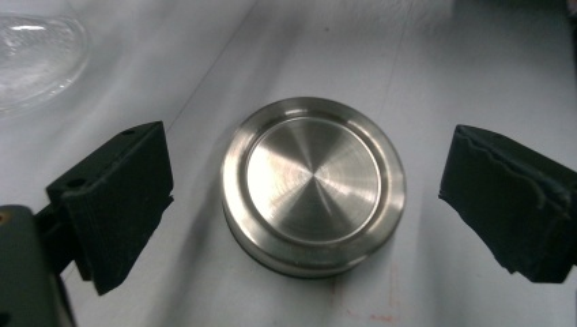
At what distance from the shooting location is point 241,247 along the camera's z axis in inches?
4.47

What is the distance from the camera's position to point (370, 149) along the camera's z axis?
12.3 cm

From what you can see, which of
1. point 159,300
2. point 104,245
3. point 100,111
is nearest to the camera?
point 104,245

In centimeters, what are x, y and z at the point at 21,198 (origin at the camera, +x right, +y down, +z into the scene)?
(-10.6, 1.4, 11.7)

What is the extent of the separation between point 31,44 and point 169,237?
5.22 inches

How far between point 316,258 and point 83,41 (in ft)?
0.536

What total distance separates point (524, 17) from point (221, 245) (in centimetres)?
24.7

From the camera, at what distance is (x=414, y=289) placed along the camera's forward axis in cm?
11.3

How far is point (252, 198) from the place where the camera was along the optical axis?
0.111m

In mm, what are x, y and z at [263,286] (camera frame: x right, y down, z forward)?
(-9, 46, 109)

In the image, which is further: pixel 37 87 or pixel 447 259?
pixel 37 87

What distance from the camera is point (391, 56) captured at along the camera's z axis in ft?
0.559

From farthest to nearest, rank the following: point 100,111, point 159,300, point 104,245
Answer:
point 100,111 → point 159,300 → point 104,245

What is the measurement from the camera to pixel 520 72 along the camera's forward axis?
176mm

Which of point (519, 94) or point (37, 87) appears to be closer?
point (37, 87)

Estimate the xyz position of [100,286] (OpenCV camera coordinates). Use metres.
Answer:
(-0.040, 0.027, 0.063)

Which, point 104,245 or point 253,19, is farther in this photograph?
point 253,19

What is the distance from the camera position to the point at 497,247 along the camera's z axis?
0.238 feet

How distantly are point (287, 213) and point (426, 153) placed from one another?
0.257 feet

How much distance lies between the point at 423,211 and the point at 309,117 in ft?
0.212

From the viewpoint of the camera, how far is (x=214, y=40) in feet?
0.539

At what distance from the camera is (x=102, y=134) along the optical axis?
0.133 m
